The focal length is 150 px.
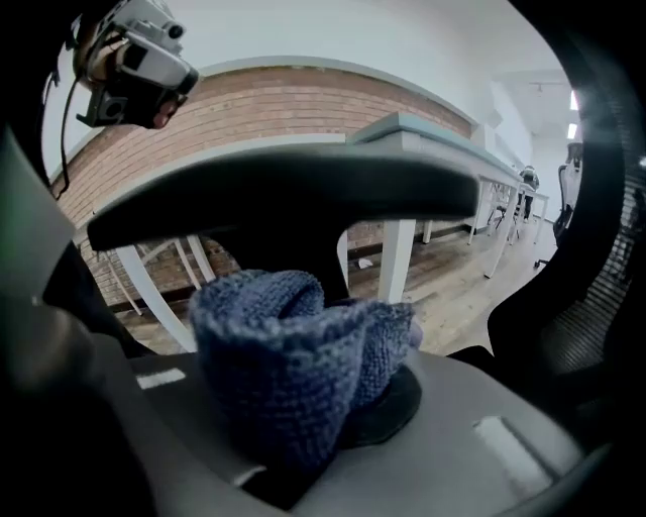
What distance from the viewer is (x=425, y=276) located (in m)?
0.983

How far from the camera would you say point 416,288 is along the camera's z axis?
0.892 metres

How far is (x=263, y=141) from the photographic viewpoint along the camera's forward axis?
0.984 feet

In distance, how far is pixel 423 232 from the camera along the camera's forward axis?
4.725ft

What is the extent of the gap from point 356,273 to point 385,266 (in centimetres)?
74.5

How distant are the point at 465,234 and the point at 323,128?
2.025 m

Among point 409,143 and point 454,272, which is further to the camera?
point 454,272

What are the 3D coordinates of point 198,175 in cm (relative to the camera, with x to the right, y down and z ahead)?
(-4.5, -2.9, 4.1)

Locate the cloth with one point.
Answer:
(294, 365)

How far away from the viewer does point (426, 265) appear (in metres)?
1.098

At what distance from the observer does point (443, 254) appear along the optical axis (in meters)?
1.200

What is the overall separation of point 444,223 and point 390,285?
171.7 cm

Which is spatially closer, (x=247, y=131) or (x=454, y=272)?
(x=247, y=131)

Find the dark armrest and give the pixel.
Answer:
(284, 193)

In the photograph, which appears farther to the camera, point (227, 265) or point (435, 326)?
point (227, 265)

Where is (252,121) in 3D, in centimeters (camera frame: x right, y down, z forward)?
(-42.0, -78.9, 66.5)

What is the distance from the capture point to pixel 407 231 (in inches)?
12.22

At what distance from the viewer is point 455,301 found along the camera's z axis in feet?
2.404

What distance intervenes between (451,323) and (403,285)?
56.1 centimetres
